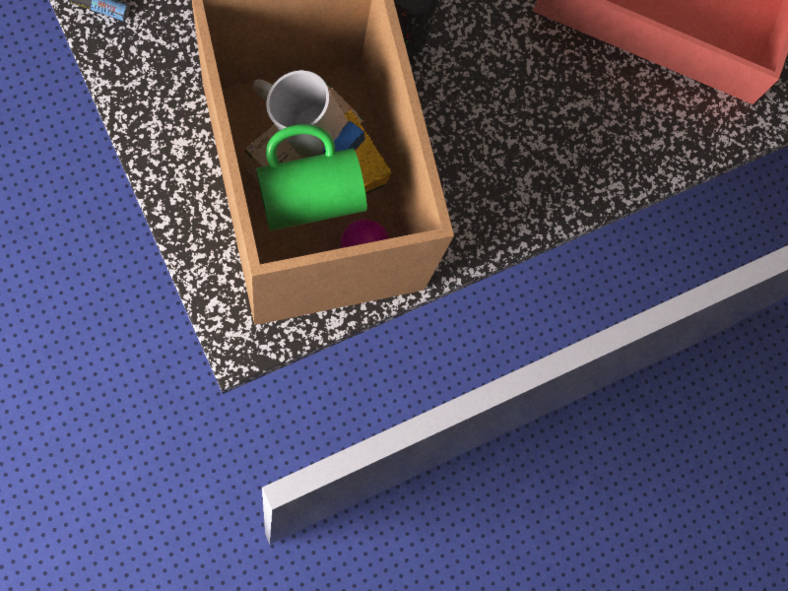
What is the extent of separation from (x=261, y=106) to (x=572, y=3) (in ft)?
1.299

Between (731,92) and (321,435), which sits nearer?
(731,92)

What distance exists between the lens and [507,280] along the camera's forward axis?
2254 millimetres

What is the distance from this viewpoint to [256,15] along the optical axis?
1.191 metres

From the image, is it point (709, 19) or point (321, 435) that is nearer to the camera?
point (709, 19)

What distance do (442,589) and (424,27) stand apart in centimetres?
116.5

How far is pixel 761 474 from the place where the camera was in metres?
2.216

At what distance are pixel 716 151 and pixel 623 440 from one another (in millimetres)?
927

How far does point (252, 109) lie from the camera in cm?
134.3

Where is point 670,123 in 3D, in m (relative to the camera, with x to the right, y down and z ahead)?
(0.342, -0.213, 1.401)

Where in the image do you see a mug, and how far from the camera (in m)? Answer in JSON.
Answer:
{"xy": [302, 107], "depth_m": 1.220}

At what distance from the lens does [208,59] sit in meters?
1.120

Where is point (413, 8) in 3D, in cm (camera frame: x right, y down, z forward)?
(2.2, -32.1, 126.6)

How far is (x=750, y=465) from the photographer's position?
221.8 centimetres

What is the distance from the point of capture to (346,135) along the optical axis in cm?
118.6

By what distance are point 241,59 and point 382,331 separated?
98.9 centimetres

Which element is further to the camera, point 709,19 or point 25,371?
point 25,371

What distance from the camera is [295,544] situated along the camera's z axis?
208.8cm
